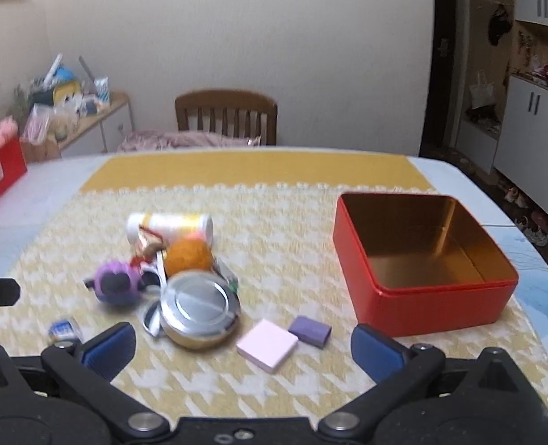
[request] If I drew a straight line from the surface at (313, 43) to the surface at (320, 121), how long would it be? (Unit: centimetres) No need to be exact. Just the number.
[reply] 34
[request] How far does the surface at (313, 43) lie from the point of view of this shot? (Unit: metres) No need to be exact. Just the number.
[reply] 1.20
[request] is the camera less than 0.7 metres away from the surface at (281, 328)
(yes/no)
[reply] yes
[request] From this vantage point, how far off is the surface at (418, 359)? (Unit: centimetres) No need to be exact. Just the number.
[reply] 8
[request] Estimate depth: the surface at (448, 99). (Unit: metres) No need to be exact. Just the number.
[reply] 2.80
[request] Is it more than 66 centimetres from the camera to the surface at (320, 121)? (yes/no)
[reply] yes
